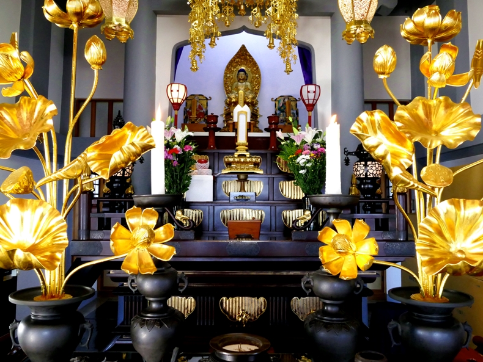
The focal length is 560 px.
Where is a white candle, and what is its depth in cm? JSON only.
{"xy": [158, 155], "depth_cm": 183.7}
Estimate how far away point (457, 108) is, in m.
1.541
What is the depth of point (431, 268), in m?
1.497
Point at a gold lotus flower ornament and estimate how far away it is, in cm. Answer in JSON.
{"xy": [107, 154], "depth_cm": 155.6}
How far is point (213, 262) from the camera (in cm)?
233.1
